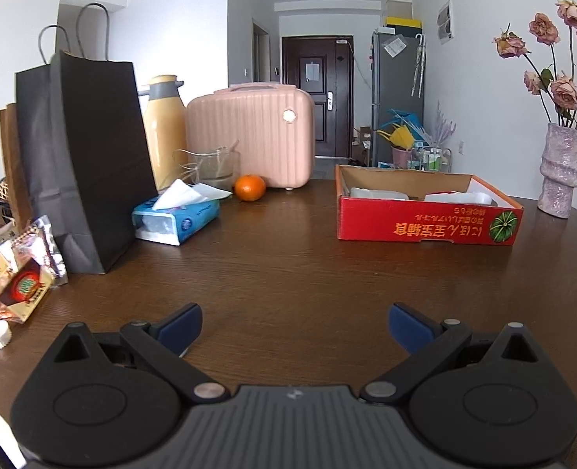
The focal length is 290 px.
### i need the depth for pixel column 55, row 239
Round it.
roughly 0.3 meters

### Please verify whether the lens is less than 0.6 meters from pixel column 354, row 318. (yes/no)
yes

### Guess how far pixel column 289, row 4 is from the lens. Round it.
roughly 3.6 meters

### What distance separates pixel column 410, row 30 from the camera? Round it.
roughly 2.4 meters

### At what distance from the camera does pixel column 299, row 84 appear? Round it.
roughly 4.4 meters

